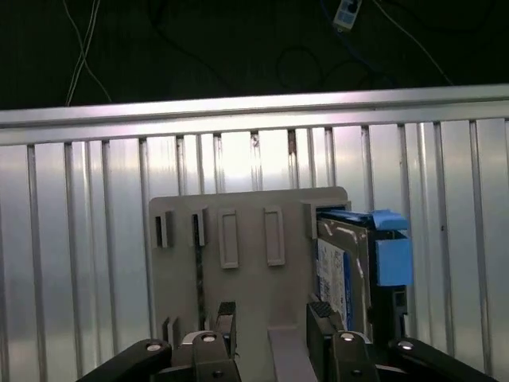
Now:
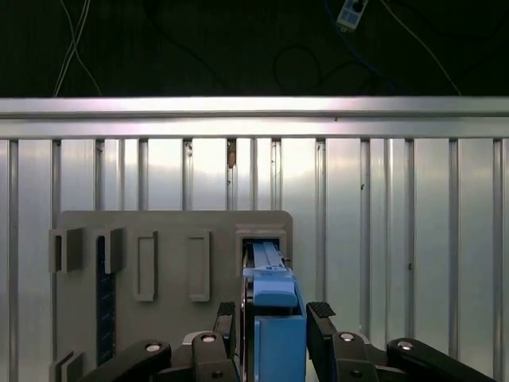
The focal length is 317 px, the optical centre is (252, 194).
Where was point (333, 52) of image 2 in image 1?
[332, 51]
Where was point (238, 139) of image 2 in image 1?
[297, 130]
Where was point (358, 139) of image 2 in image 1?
[395, 125]
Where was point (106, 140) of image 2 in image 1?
[185, 136]
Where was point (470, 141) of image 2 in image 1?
[486, 121]
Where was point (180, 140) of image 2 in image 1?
[248, 133]
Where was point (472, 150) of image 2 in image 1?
[488, 128]
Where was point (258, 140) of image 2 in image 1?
[314, 129]
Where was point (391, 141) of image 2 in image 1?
[422, 124]
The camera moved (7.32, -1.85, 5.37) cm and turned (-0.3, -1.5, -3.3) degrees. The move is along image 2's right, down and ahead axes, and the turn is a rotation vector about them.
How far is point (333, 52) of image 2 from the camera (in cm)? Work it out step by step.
Same point in image 1: (332, 51)
Lens distortion: small
With the camera's turn undone = (332, 51) rotated by (0.3, 1.5, 3.3) degrees = (349, 53)
Disparity in x = 349 - 333 = 16 px
Pixels from centre = 349 - 252 = 97 px
Depth = (focal length × move right - pixels from centre × move ahead) / disparity = (317 × 7.32 - 97 × 5.37) / 16 = (2320.44 - 520.89) / 16 = 1799.55 / 16 = 112.5 cm
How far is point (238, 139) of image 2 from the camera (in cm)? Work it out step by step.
Same point in image 1: (297, 130)
Lens distortion: small
With the camera's turn undone = (297, 130) rotated by (0.3, 1.5, 3.3) degrees = (309, 131)
Disparity in x = 309 - 238 = 71 px
Pixels from centre = 309 - 252 = 57 px
Depth = (focal length × move right - pixels from centre × move ahead) / disparity = (317 × 7.32 - 57 × 5.37) / 71 = (2320.44 - 306.09) / 71 = 2014.35 / 71 = 28.4 cm
